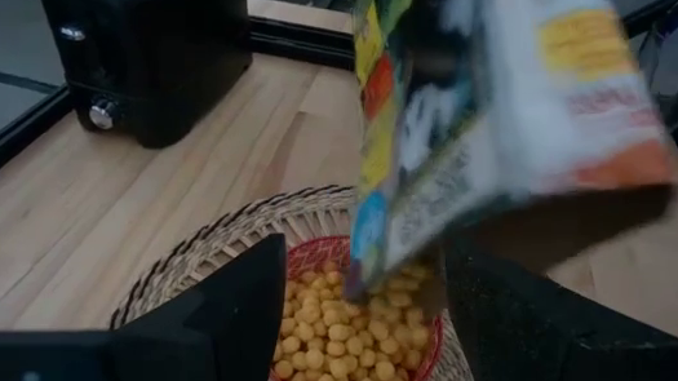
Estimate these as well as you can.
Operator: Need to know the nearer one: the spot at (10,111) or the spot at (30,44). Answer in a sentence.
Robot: Between the spot at (10,111) and the spot at (30,44), the one more in the foreground is the spot at (10,111).
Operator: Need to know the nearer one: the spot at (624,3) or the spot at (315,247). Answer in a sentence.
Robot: Between the spot at (624,3) and the spot at (315,247), the one more in the foreground is the spot at (315,247).
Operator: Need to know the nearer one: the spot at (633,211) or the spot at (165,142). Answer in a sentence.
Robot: Between the spot at (633,211) and the spot at (165,142), the one more in the foreground is the spot at (633,211).
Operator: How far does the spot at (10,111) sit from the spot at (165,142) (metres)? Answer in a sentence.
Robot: The vector from the spot at (165,142) to the spot at (10,111) has a length of 1.778m.
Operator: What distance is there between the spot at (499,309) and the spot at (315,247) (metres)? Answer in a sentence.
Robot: The distance from the spot at (499,309) to the spot at (315,247) is 0.229m.
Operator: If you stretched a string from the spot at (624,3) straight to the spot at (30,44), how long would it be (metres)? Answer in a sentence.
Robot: The actual distance between the spot at (624,3) and the spot at (30,44) is close to 3.856m.
